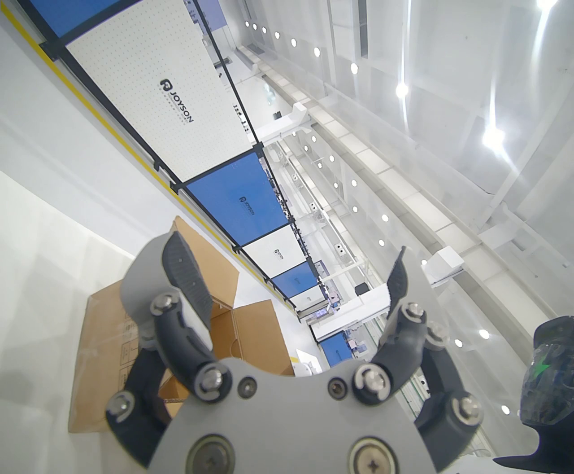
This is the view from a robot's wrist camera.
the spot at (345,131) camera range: 7.0 metres
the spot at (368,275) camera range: 7.1 metres
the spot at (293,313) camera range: 5.8 metres
